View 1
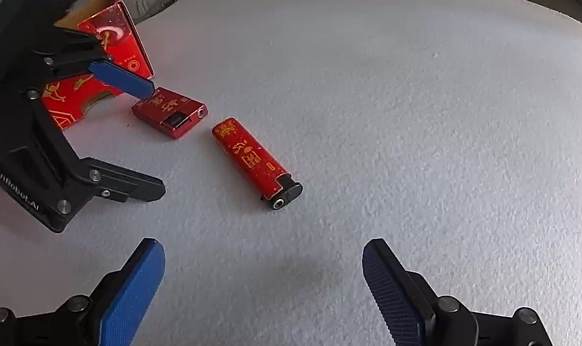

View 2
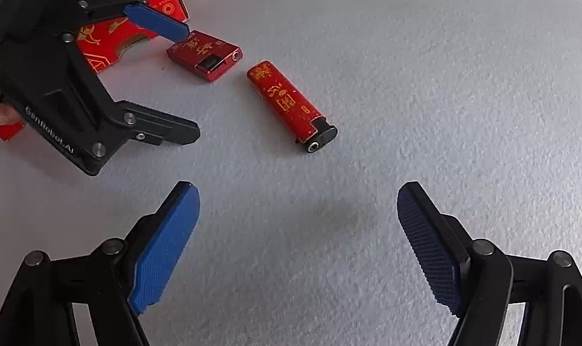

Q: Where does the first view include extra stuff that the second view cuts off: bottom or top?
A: top
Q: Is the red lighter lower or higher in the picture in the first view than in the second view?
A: lower
